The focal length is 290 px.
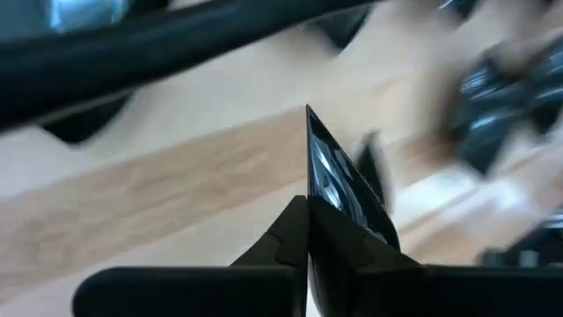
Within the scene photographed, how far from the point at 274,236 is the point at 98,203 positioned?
113mm

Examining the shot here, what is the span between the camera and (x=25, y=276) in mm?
134

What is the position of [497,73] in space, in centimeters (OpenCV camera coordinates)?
(17.3, -7.1, 22.8)

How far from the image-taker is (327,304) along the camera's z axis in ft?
0.258

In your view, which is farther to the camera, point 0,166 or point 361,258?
point 0,166

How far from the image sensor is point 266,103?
0.169 meters

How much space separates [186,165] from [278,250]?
0.106 m

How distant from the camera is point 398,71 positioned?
209 millimetres

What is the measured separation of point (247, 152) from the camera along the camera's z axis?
17.0cm

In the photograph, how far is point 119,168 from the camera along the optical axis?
0.465 ft

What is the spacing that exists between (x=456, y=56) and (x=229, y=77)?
0.193 m

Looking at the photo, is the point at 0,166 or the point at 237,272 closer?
the point at 237,272

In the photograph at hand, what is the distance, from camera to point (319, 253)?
0.083 metres

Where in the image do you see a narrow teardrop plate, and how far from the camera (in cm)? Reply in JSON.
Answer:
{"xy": [339, 180], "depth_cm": 11.4}

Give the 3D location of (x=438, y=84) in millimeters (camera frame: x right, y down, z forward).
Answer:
(126, -62, 231)

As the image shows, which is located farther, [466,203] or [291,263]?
[466,203]

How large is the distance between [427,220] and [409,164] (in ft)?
0.209

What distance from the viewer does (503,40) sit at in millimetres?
257
